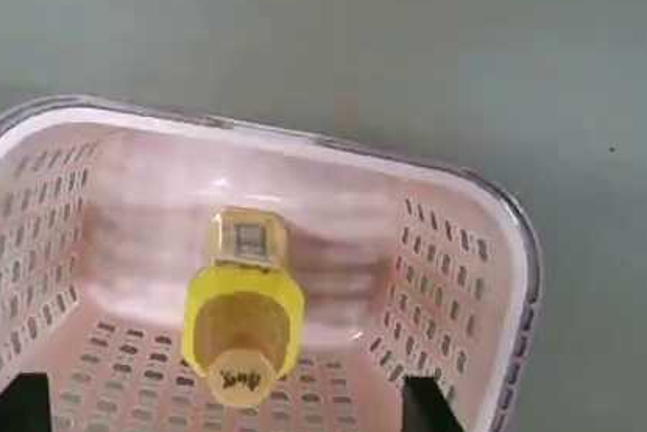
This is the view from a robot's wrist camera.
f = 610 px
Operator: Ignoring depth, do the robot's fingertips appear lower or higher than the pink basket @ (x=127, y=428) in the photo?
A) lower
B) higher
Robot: B) higher
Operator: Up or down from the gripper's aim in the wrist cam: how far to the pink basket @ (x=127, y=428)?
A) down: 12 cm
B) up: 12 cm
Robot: A) down: 12 cm
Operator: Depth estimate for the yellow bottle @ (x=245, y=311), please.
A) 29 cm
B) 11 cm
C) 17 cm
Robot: A) 29 cm
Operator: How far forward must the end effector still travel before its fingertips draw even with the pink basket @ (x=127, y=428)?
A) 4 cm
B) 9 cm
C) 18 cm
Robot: C) 18 cm
